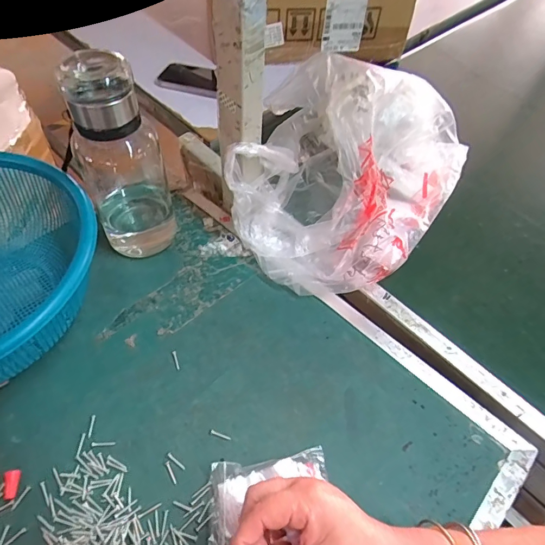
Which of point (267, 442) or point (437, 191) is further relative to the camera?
point (437, 191)

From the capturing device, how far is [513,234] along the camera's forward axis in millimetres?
571

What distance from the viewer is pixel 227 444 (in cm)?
39.0

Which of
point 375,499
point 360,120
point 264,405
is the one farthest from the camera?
point 360,120

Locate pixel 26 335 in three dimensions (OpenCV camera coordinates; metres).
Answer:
(-0.202, 0.052, 0.337)

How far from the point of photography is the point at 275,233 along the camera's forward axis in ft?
1.691

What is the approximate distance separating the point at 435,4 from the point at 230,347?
1232 mm

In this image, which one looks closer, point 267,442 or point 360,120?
point 267,442

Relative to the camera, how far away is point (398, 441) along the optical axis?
1.306 ft

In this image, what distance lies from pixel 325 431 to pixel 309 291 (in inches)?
6.51

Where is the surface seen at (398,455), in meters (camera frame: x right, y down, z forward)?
(0.120, 0.174, 0.389)

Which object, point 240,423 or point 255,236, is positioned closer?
point 240,423

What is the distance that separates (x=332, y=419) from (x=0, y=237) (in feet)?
1.516

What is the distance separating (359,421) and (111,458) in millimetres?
238

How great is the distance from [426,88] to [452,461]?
459mm

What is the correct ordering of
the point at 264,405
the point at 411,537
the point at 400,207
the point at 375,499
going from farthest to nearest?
1. the point at 400,207
2. the point at 264,405
3. the point at 375,499
4. the point at 411,537

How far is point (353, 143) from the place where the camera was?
0.501m

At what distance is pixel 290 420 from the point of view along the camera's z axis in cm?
40.5

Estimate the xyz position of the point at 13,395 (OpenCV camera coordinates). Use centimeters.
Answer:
(-25.9, 12.3, 40.9)

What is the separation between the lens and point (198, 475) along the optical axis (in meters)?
0.371

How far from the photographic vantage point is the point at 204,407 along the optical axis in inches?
16.10

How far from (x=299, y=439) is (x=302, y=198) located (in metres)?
0.311

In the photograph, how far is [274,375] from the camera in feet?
1.416
